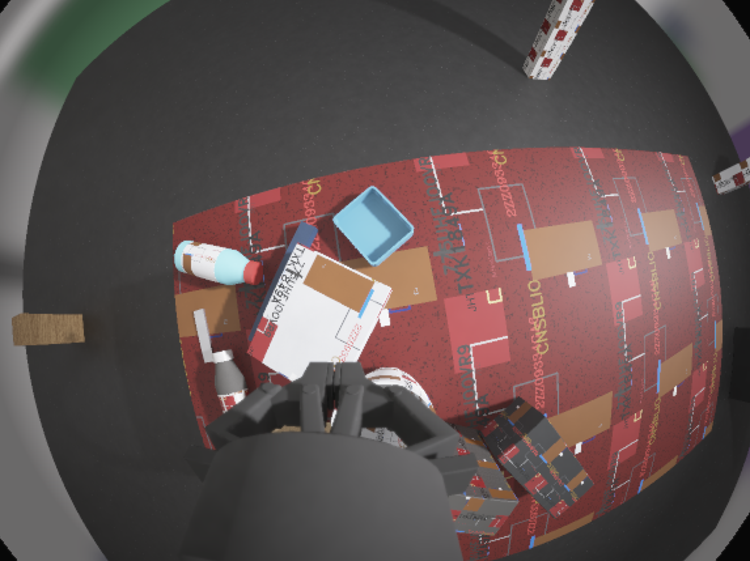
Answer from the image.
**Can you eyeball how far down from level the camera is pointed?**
approximately 84°

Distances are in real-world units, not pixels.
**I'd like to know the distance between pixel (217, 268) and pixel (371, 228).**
approximately 20.6 centimetres

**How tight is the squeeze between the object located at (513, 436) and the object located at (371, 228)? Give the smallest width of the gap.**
approximately 26.0 centimetres

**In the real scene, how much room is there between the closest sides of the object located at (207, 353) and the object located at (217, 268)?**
approximately 5.0 centimetres

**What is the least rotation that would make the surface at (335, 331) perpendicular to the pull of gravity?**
approximately 0°

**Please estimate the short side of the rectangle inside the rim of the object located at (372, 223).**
approximately 6.4 centimetres

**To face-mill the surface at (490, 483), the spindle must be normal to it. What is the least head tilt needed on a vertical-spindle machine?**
approximately 90°

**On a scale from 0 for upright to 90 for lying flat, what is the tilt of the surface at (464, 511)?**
approximately 90°

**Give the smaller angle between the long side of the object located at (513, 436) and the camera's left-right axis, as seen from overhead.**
approximately 49°

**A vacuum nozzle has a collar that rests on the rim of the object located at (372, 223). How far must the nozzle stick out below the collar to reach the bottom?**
approximately 1.7 centimetres

